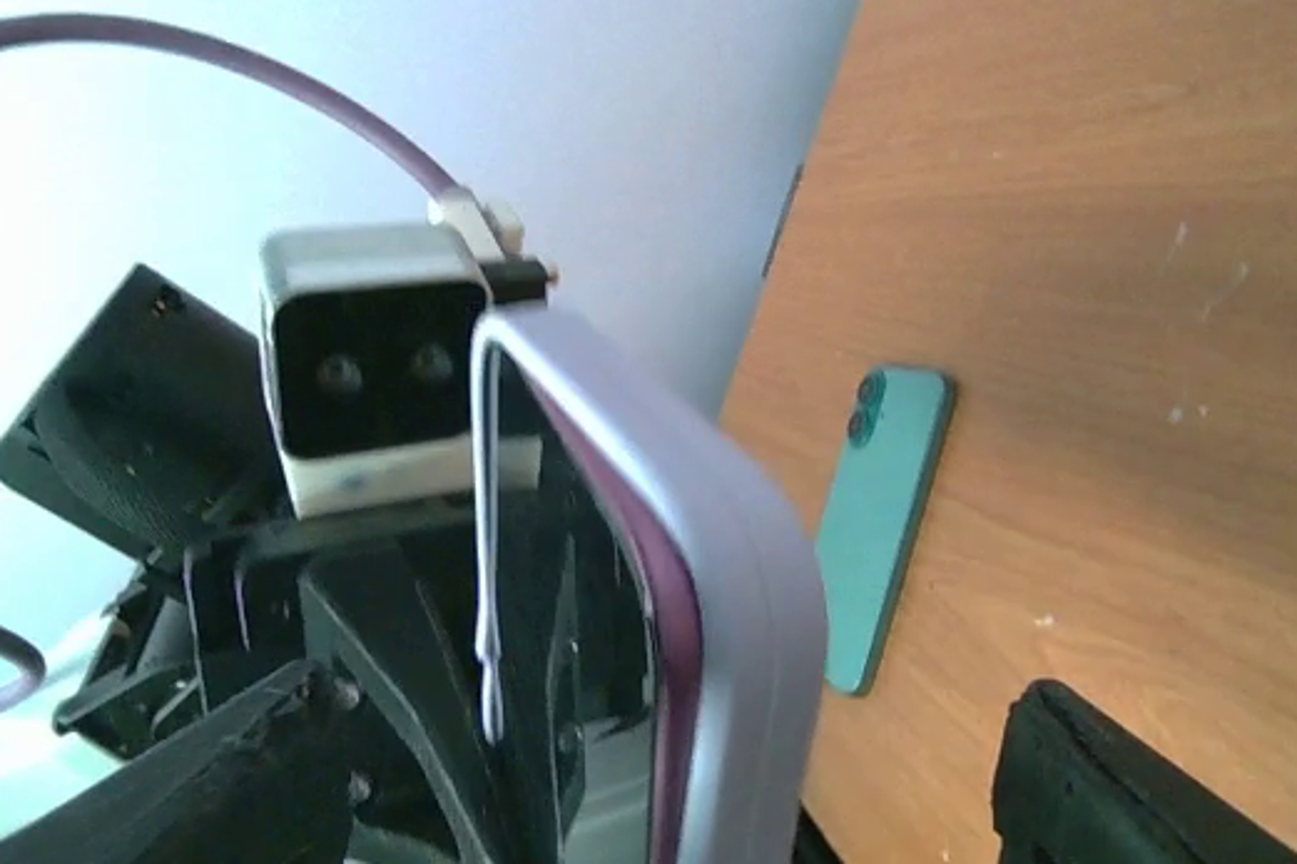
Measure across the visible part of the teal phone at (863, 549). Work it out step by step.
Real span ≈ 14.5 cm
Endpoints: (829, 678), (912, 368)
Span in the image = √((912 − 829)² + (678 − 368)²) = 321 px
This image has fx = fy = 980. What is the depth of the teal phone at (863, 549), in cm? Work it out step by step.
Depth = focal length × real span / span in the image = 980 × 14.5 / 321 = 44.3 cm
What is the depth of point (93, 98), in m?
0.60
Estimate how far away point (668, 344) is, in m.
0.72
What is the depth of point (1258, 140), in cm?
30.6
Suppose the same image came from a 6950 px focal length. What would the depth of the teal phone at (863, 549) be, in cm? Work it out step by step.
Depth = focal length × real span / span in the image = 6950 × 14.5 / 321 = 313.9 cm
